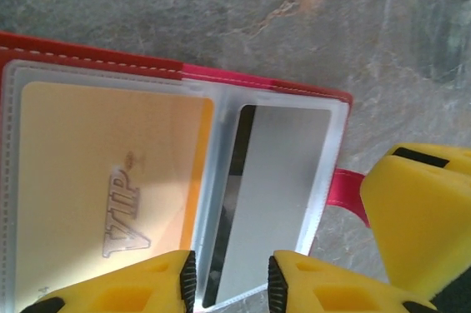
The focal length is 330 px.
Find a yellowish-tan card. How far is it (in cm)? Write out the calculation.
Pixel: (112, 157)
Edge pixels: (18, 196), (196, 205)
Size in pixels = sqrt((196 - 18)^2 + (205 - 196)^2) = 178 px
True size: about 5.3 cm
Depth = focal length * true size / size in pixels = 330 * 5.3 / 178 = 9.8 cm
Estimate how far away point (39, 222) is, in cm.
8.4
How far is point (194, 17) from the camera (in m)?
0.10
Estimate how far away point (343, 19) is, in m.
0.15
